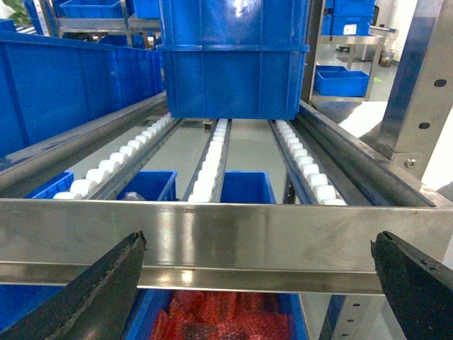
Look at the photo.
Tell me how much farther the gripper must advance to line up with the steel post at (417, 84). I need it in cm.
23.8 cm
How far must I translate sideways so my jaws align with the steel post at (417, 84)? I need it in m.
right 0.187 m
